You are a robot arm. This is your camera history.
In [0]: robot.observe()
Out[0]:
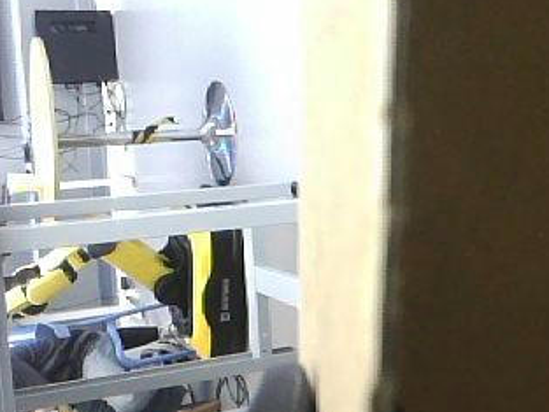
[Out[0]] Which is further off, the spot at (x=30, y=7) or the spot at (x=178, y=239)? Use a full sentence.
Of the two, the spot at (x=30, y=7) and the spot at (x=178, y=239), the farther is the spot at (x=30, y=7).
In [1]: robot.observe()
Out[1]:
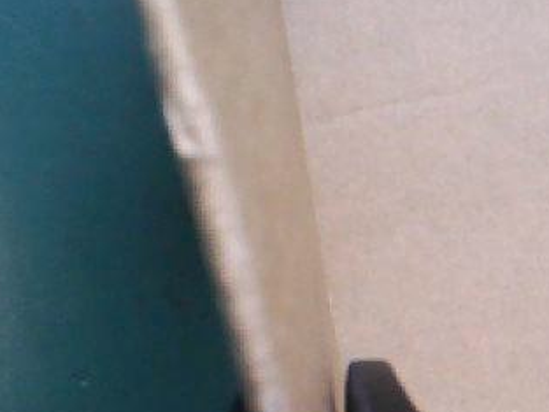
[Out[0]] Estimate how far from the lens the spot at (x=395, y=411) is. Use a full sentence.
The depth of the spot at (x=395, y=411) is 0.10 m.
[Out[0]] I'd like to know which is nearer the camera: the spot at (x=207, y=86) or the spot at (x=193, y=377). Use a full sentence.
From the camera's viewpoint, the closer of the spot at (x=207, y=86) and the spot at (x=193, y=377) is the spot at (x=193, y=377).
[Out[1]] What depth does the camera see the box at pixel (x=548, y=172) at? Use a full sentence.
Measured from the camera, the box at pixel (x=548, y=172) is 0.18 m away.
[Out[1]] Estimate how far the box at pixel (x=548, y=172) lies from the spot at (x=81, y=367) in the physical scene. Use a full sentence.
The spot at (x=81, y=367) and the box at pixel (x=548, y=172) are 0.10 m apart.
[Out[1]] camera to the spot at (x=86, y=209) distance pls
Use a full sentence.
From where the picture was taken, the spot at (x=86, y=209) is about 0.17 m away.
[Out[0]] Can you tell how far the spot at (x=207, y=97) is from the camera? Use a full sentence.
Seen from the camera, the spot at (x=207, y=97) lies at a depth of 3.34 m.
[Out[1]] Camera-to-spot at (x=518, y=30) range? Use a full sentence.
From where the picture was taken, the spot at (x=518, y=30) is about 0.17 m away.
